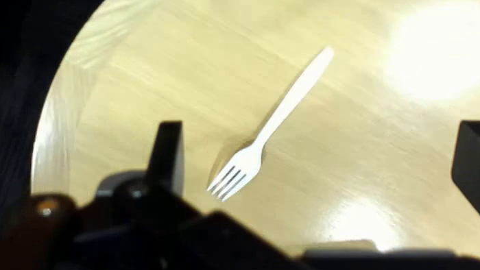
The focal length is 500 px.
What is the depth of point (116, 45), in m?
0.410
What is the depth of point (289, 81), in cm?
43.0
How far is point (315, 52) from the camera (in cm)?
42.9
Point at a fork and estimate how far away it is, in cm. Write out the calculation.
Pixel: (249, 160)
Edges: (217, 197), (331, 60)
Span in pixels = sqrt((331 - 217)^2 + (197 - 60)^2) = 178 px
True span: about 15.4 cm
Depth = focal length * true span / span in pixels = 500 * 15.4 / 178 = 43.3 cm
